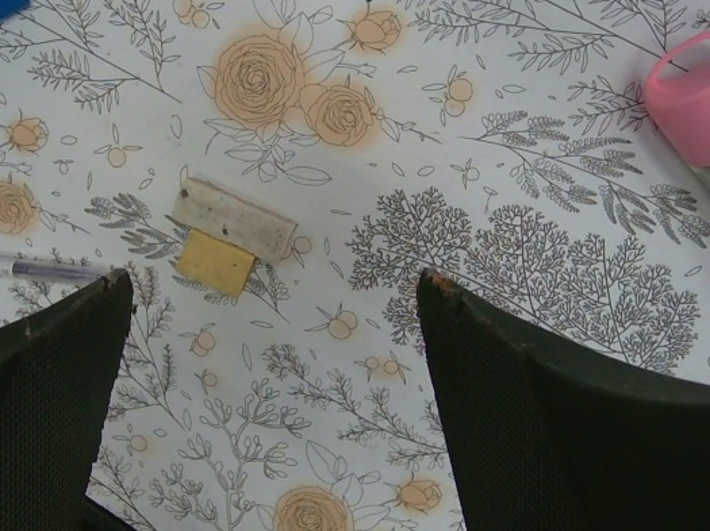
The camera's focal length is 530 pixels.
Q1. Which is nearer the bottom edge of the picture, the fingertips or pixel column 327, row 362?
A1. pixel column 327, row 362

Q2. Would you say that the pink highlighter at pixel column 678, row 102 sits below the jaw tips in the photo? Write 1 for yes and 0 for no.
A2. 0

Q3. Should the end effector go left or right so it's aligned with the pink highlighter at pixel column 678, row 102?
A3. right

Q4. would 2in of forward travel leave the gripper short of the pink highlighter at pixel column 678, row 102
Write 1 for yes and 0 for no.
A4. 1

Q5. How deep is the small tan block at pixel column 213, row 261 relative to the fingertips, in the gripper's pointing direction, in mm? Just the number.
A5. 57

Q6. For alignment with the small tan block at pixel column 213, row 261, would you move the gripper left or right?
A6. left

